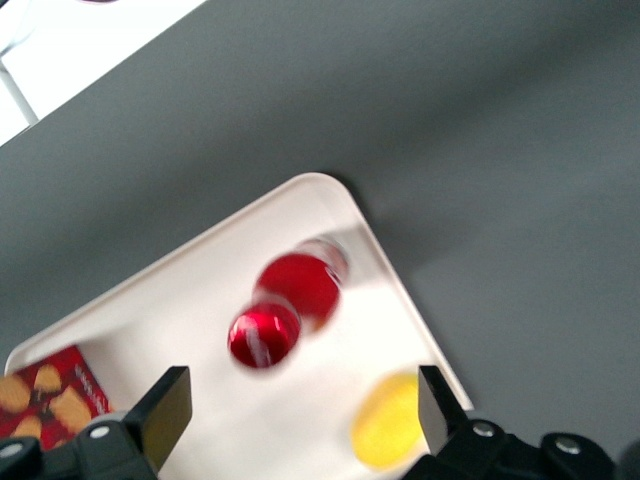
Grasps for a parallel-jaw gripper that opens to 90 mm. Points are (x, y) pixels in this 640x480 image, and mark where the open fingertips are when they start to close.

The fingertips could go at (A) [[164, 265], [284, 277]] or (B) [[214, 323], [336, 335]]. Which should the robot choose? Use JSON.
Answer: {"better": "B", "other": "slips"}

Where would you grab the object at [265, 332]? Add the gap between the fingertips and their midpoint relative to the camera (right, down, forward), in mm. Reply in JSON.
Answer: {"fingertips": [[233, 292], [314, 351]], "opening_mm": 55, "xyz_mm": [-28, 44, 211]}

